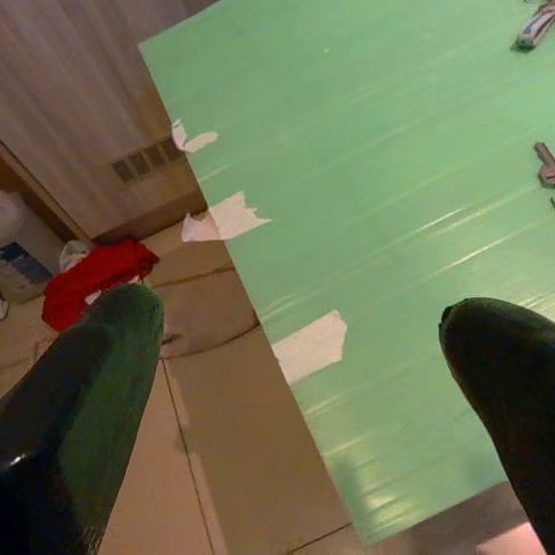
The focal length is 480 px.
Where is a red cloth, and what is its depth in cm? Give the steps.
Pixel: (111, 266)
Endpoints: (42, 315), (143, 246)
Span in pixels = sqrt((143 - 42)^2 + (315 - 246)^2) = 122 px
Actual span ≈ 25.1 cm
Depth = focal length * actual span / span in pixels = 480 * 25.1 / 122 = 98.8 cm
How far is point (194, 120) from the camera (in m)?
0.475
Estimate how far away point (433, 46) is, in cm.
43.8
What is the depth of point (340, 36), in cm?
48.9
